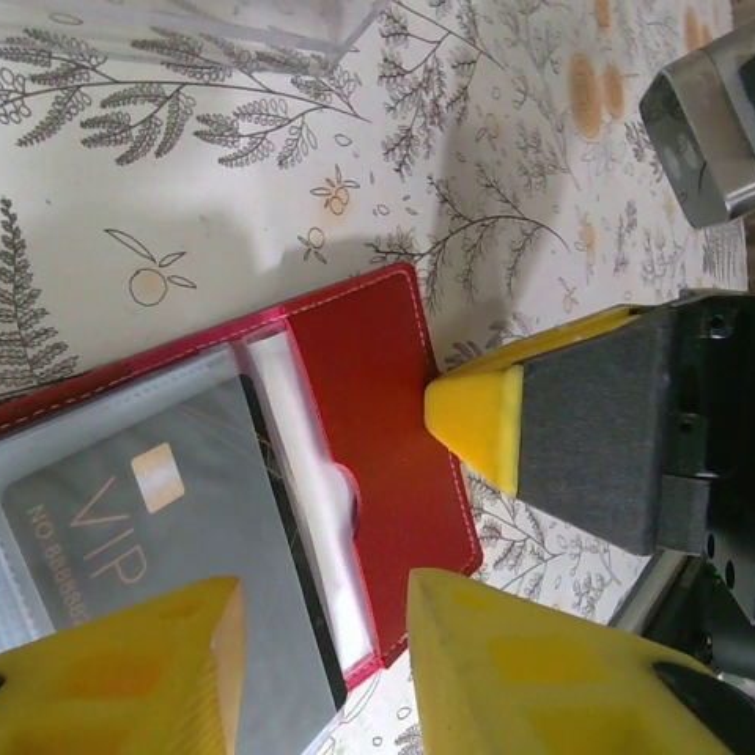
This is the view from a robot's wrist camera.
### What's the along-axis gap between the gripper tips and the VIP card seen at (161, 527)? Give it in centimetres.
2.5 cm

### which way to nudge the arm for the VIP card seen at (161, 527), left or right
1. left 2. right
1

